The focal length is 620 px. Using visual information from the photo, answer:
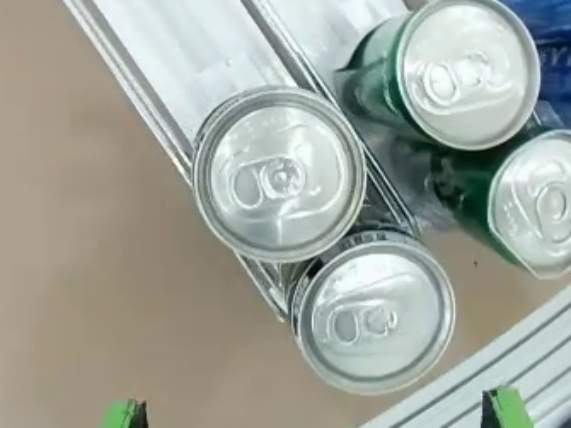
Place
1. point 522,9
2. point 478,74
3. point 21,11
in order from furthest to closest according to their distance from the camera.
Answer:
point 21,11 > point 522,9 > point 478,74

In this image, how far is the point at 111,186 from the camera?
1.085 ft

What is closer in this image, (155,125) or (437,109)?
(437,109)

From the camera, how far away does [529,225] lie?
8.06 inches

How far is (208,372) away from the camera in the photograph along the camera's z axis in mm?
356

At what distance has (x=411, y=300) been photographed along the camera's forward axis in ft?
0.657

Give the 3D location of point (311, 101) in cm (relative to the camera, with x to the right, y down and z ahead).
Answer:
(0.8, -3.4, 18.6)

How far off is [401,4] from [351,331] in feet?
0.641

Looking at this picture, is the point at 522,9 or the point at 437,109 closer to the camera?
the point at 437,109

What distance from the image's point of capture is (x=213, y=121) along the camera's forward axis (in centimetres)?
18.9

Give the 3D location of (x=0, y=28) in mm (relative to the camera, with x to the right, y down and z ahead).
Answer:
(-157, -105, 309)

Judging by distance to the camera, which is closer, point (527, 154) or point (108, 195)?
point (527, 154)

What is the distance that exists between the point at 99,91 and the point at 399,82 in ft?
0.619

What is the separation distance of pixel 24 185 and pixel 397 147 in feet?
0.682

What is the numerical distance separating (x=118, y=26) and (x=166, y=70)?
35 millimetres

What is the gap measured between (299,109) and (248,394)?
0.738 feet

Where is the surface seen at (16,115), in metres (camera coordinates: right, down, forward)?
(-0.149, -0.056, 0.318)

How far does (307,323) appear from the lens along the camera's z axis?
0.203 m

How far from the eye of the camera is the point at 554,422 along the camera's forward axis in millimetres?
555

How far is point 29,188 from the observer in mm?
326

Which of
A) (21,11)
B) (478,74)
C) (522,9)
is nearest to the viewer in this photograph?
(478,74)

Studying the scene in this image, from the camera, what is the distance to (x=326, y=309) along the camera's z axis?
201 mm

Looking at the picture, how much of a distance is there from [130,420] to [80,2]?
0.828 feet
